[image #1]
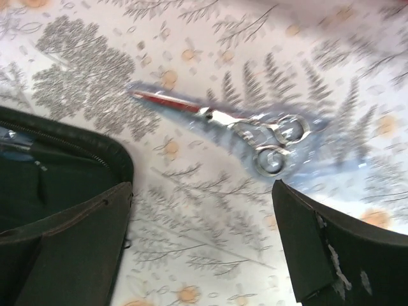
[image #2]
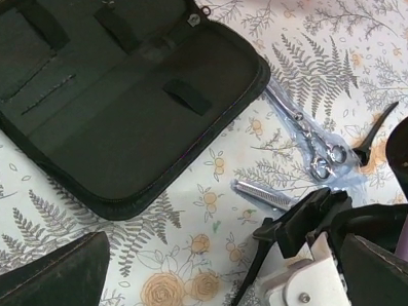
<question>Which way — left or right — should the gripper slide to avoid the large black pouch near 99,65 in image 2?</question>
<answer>Right.</answer>
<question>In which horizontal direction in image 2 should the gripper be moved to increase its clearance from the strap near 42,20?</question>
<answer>Right.</answer>
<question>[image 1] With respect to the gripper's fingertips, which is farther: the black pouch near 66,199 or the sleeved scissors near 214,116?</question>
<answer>The black pouch.</answer>
